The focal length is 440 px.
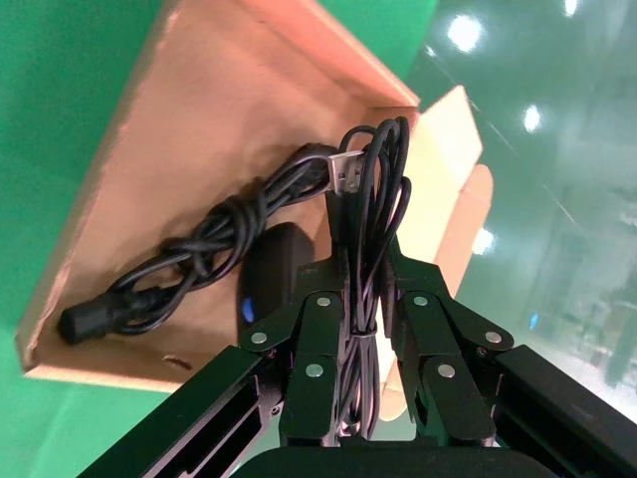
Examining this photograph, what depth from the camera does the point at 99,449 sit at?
283mm

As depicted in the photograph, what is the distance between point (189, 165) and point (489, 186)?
1.179 feet

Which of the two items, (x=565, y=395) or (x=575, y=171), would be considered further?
(x=575, y=171)

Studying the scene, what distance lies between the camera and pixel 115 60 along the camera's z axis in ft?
0.800

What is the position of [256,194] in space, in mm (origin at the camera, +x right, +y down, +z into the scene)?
(-43, -31, 308)

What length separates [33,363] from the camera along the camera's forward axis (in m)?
0.209

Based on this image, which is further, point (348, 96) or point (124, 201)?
point (348, 96)

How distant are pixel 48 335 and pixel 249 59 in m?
0.205

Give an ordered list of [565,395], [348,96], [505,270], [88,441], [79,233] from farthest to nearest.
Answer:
1. [505,270]
2. [348,96]
3. [88,441]
4. [79,233]
5. [565,395]

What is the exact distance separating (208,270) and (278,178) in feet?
0.264

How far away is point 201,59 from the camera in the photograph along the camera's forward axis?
0.271 meters

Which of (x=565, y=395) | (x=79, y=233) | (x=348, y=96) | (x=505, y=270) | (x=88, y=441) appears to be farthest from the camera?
(x=505, y=270)

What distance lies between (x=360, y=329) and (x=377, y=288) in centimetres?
1.5

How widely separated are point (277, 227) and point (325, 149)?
0.070m

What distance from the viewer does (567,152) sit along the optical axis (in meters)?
0.647

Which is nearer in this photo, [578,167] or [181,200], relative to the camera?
[181,200]

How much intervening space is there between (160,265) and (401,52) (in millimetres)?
269

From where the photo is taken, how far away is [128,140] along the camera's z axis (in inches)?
10.03

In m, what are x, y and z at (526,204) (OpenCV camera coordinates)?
(0.290, -0.048, 0.592)

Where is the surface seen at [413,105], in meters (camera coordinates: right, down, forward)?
(0.075, -0.105, 0.338)

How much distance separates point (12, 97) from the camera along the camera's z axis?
21.9cm

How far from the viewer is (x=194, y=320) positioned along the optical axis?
0.303 m

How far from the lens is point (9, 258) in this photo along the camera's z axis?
23.3cm
